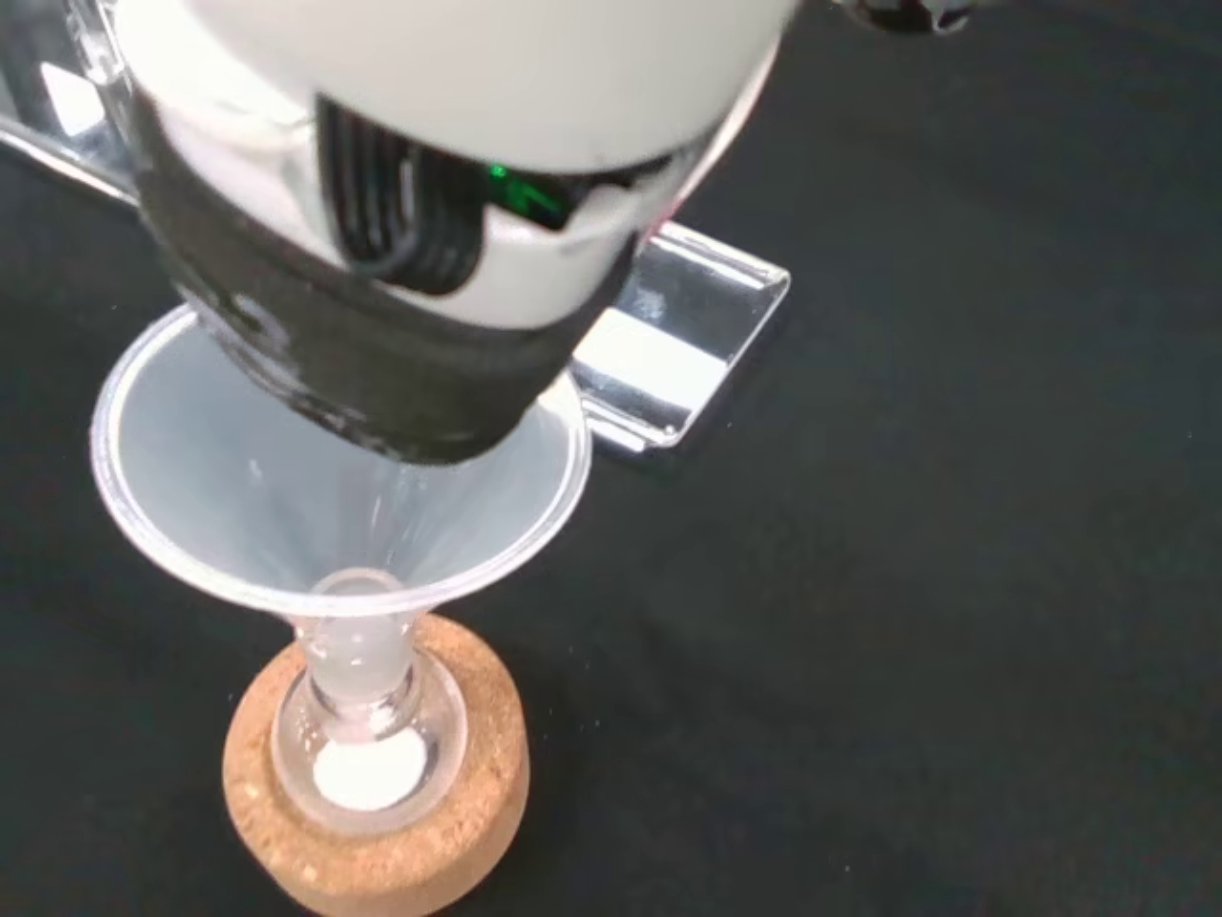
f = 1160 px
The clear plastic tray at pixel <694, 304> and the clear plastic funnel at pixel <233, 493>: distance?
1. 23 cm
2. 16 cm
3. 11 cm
1. 23 cm
